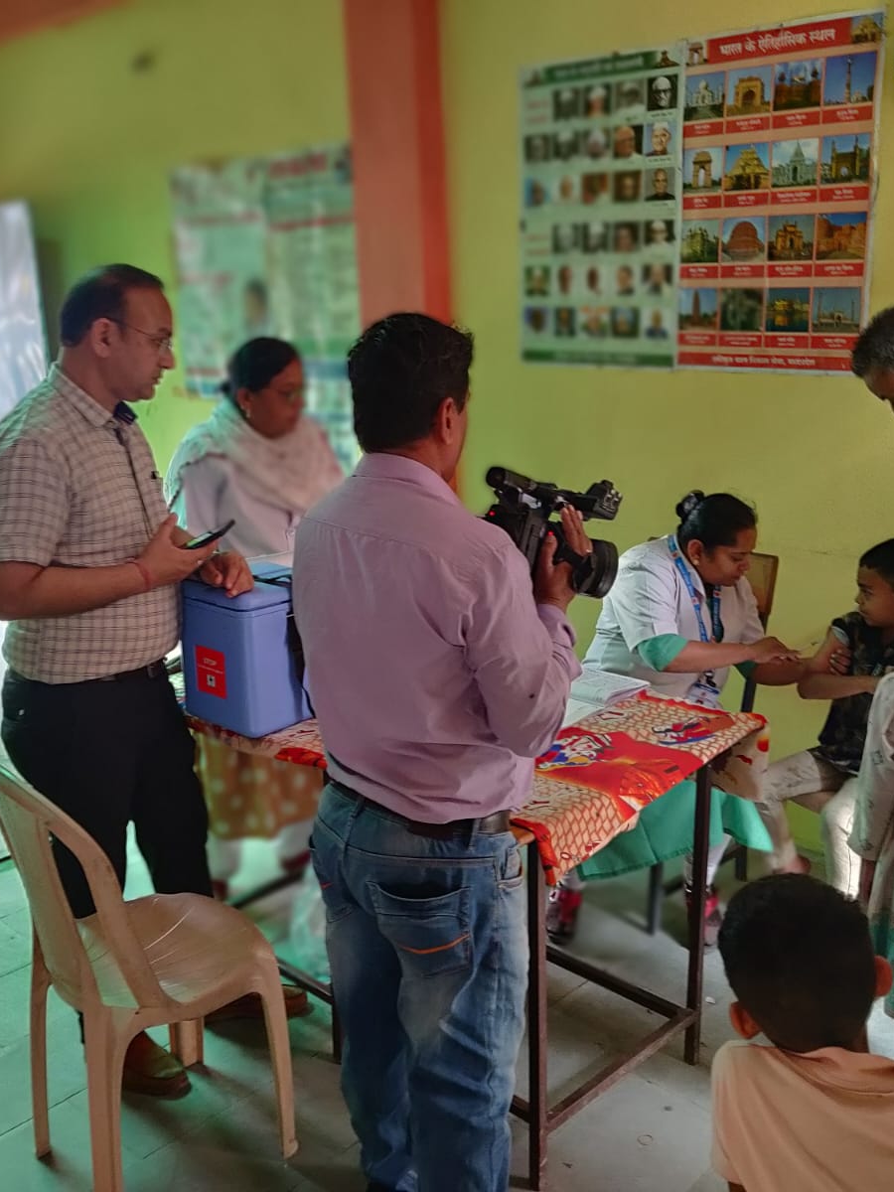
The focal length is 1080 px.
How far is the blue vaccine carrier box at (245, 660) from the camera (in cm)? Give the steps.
Edges: (255, 563), (254, 739)
True size ~ 33.8 cm
Size in the image = sqrt((255 - 254)**2 + (739 - 563)**2) = 176 px
Depth = focal length * true size / size in the image = 1080 * 33.8 / 176 = 207.4 cm
